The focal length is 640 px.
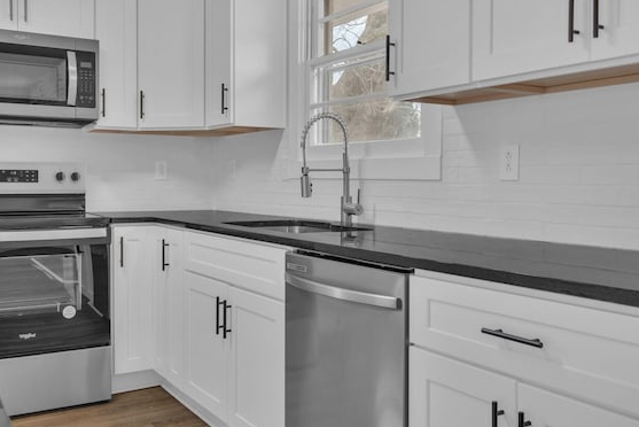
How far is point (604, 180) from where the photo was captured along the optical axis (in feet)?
6.21

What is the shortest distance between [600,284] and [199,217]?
239 cm

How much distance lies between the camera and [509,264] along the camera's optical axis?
152 cm

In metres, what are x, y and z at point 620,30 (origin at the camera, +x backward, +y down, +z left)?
(-1.51, -0.43, -0.70)

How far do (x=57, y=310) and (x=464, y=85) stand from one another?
225 cm

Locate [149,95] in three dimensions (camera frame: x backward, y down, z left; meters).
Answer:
(-3.58, -0.66, 0.95)

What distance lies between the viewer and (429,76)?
2.03 meters

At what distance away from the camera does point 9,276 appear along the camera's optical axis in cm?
299

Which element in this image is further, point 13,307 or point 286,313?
point 13,307

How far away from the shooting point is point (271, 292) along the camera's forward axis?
2.33 metres

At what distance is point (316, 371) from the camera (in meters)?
2.07

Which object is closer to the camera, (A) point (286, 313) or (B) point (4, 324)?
(A) point (286, 313)

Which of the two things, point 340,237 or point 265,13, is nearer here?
point 340,237

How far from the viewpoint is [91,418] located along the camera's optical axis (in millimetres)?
3058

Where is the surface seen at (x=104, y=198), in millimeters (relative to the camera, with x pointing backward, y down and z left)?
(-3826, -93, 1286)

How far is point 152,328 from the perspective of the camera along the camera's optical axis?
340 centimetres

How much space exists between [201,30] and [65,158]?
3.56 ft

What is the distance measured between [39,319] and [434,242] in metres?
2.05

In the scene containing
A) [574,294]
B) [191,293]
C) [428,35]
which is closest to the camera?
[574,294]

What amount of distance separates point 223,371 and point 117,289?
0.89 m

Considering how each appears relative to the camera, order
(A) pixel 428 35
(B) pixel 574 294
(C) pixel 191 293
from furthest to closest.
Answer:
1. (C) pixel 191 293
2. (A) pixel 428 35
3. (B) pixel 574 294

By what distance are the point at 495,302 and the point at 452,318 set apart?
15 cm

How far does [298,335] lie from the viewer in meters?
2.17
